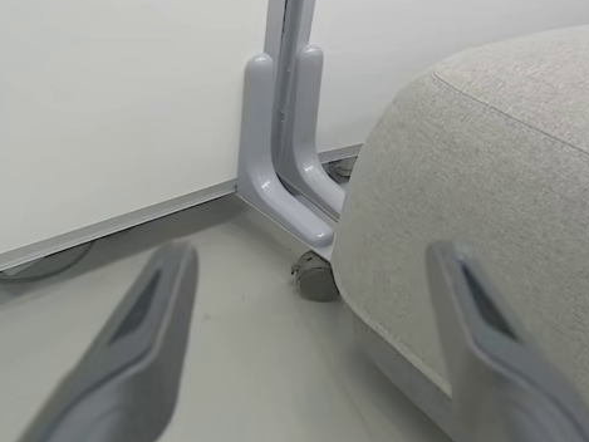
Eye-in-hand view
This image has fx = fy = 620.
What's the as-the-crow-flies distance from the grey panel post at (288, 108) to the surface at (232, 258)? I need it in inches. 8.0 inches.
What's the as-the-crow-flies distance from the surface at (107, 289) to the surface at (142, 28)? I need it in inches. 11.7 inches.
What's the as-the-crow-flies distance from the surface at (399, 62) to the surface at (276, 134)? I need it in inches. 8.8 inches.
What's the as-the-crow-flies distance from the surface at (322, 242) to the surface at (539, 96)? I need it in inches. 14.0 inches.
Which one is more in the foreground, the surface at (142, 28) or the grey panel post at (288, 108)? The surface at (142, 28).
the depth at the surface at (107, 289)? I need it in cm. 71.6 centimetres.
